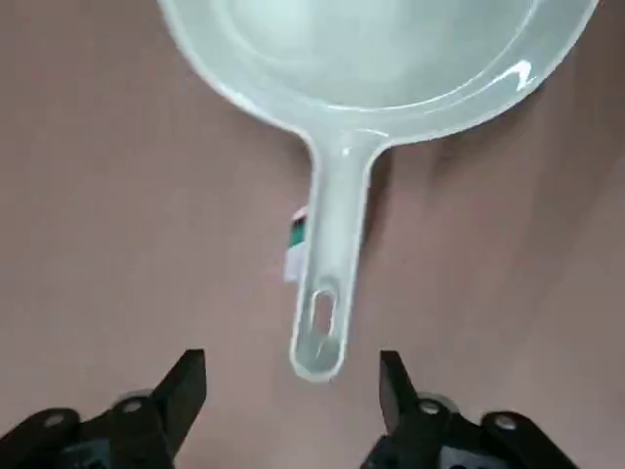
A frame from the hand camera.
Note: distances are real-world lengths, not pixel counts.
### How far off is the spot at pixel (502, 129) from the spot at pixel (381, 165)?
81 mm.

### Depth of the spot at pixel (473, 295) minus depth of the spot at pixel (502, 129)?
44 mm.

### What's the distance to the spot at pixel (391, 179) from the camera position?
267 mm.

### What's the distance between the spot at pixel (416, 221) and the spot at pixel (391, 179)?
36 mm.

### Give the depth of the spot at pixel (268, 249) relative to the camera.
300 mm.

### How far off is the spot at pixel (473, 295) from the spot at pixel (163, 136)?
262 mm.

